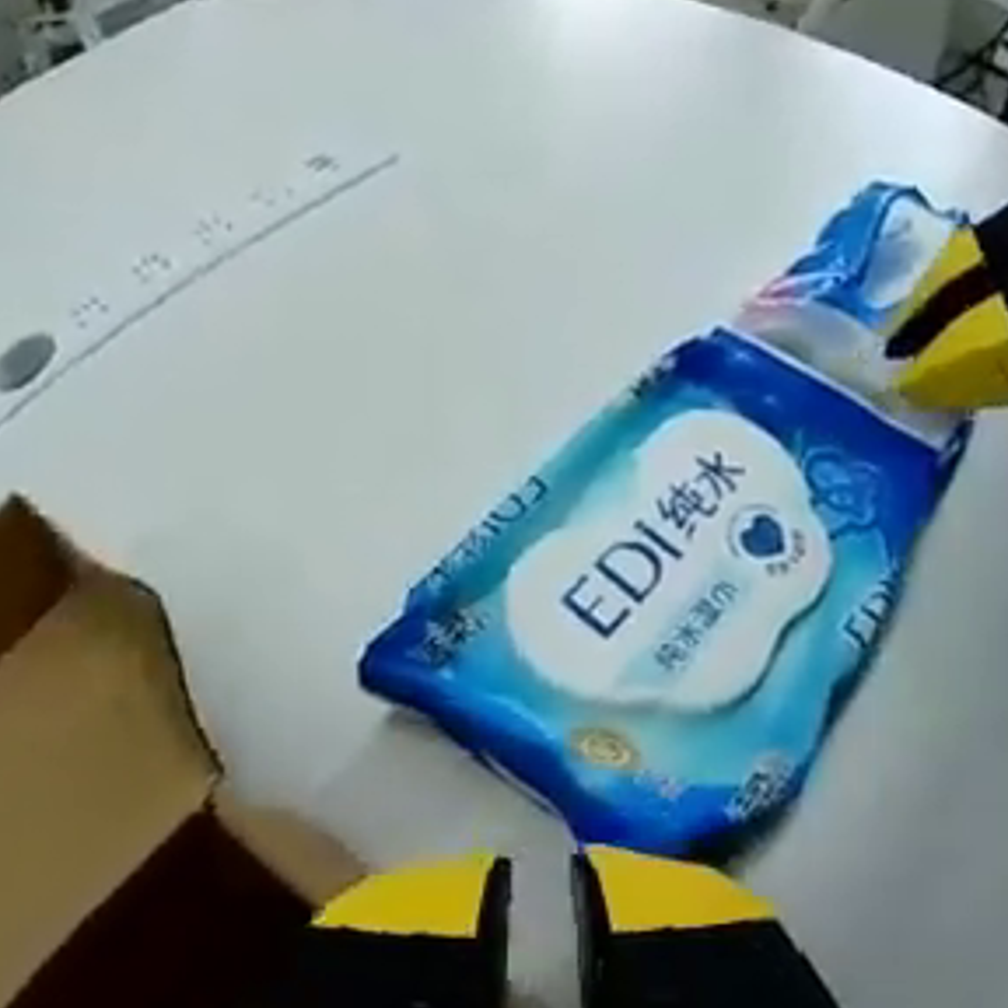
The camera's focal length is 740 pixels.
<question>How far away does the white power strip at column 43, row 355 sit from the point where this was shot?
A. 12.3 inches
B. 6.5 inches
C. 3.5 inches</question>
<answer>A</answer>
<question>Width of the soft blue wipes packet at column 649, row 635 please.
A. 19.6 inches
B. 2.0 inches
C. 4.3 inches
D. 9.2 inches</question>
<answer>C</answer>
<question>distance from camera to the soft blue wipes packet at column 649, row 635?
A. 4.7 inches
B. 21.6 inches
C. 7.8 inches
D. 13.0 inches</question>
<answer>C</answer>
